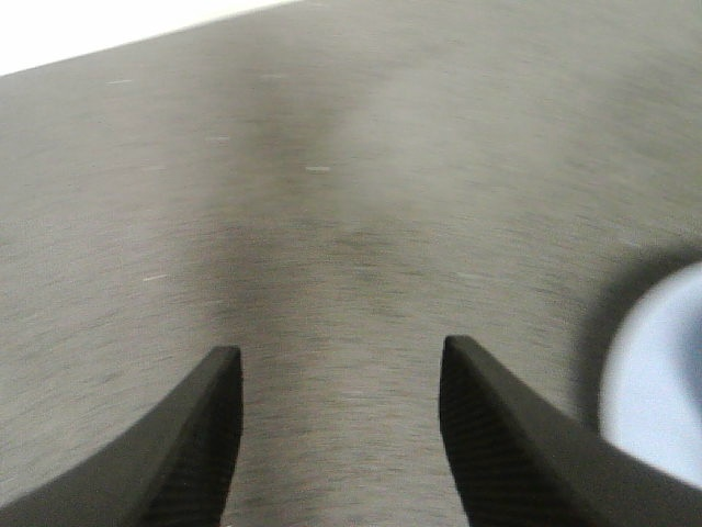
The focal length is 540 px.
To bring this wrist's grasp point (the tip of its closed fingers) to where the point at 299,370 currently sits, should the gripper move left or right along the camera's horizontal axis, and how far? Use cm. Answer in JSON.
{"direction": "left", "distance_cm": 2.4}

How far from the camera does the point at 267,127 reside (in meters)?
0.41

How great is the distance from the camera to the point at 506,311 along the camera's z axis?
34.6 cm

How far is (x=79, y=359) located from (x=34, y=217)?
0.367 ft

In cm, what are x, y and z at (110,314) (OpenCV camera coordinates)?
(-15.0, 5.0, 35.9)

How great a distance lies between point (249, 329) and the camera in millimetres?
351

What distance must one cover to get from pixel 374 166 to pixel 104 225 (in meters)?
0.20

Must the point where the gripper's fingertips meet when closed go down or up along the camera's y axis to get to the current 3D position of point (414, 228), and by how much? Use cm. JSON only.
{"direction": "up", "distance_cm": 3.7}

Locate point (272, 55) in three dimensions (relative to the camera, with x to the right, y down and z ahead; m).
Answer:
(-0.051, -0.145, 0.431)

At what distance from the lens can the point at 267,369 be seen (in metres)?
0.34

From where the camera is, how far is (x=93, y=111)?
1.377 ft

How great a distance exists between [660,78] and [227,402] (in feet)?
1.40

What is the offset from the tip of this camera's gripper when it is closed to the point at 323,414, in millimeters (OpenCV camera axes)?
(-9, 77, 209)

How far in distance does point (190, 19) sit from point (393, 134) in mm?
186

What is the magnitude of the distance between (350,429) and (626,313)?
0.19 meters

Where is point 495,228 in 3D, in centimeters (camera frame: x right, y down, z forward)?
(10.7, -0.6, 36.7)

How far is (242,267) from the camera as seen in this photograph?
36.7cm

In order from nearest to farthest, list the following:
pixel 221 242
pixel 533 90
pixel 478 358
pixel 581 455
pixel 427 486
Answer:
pixel 581 455
pixel 478 358
pixel 427 486
pixel 221 242
pixel 533 90

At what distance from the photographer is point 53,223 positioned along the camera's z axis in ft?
1.27

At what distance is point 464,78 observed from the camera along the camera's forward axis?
41.3 cm

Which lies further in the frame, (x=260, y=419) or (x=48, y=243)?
(x=48, y=243)

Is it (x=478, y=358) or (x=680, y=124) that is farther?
(x=680, y=124)

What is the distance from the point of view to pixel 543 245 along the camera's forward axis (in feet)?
1.18

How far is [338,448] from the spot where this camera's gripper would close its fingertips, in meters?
0.22

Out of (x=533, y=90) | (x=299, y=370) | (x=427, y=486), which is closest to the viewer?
(x=427, y=486)

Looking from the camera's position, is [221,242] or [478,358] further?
[221,242]

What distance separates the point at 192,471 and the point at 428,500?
0.27m
